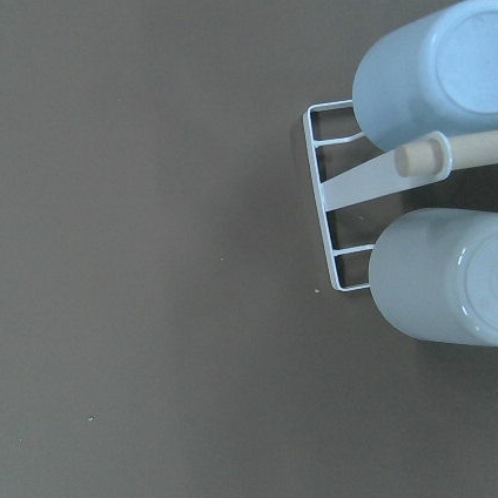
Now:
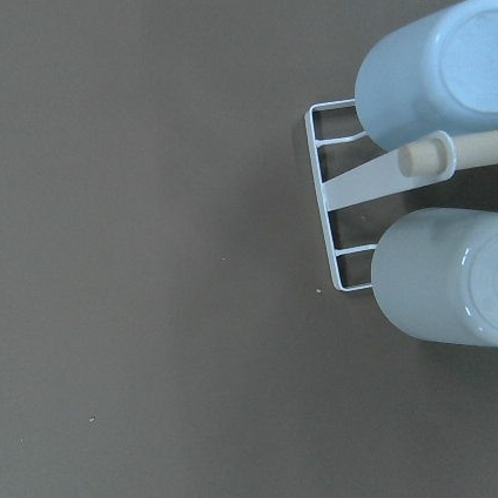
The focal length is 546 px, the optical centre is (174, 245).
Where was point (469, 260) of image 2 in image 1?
[465, 260]
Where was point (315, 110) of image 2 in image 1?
[313, 111]
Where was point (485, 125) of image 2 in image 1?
[482, 125]
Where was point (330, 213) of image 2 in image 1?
[328, 213]
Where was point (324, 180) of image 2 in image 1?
[322, 180]
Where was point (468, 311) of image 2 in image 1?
[464, 311]
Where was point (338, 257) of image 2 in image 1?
[336, 258]
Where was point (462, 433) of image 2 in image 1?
[460, 433]
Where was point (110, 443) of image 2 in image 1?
[109, 443]
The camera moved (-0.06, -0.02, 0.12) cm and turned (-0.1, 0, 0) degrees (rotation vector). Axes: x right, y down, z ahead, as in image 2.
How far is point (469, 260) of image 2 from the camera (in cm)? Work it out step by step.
In image 1: (465, 260)
Lens distortion: small
Corrected for the turn = (465, 260) rotated by (0.1, 0, 0) degrees = (465, 259)
Shift in x = 465 - 469 = -4 px, too small to triangulate
Depth: about 23.4 cm
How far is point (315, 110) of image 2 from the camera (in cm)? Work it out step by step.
In image 1: (313, 111)
Lens distortion: small
Corrected for the turn = (313, 111) rotated by (0.1, 0, 0) degrees = (313, 110)
Shift in x = 313 - 315 = -2 px, too small to triangulate
Depth: about 39.3 cm
